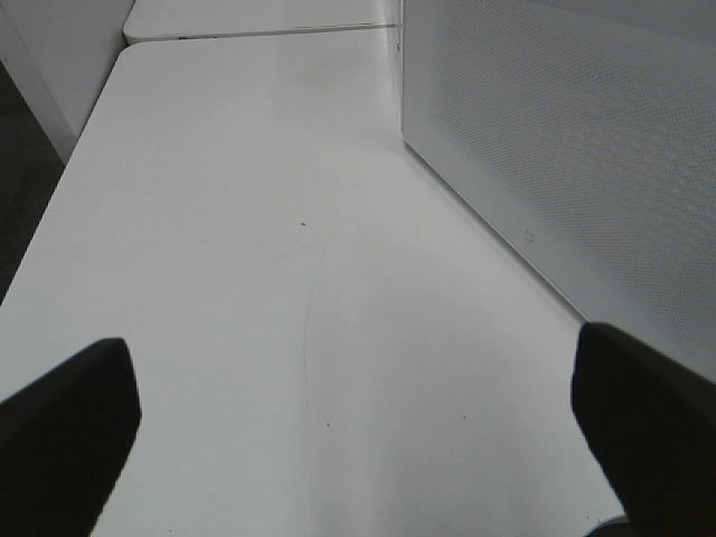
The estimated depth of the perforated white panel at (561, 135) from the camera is 34.7 cm.
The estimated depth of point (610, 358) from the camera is 10.6 cm.
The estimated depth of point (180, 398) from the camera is 39.2 cm.
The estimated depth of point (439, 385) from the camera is 38.7 cm.
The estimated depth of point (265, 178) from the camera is 53.7 cm.
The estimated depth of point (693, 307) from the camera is 30.9 cm.
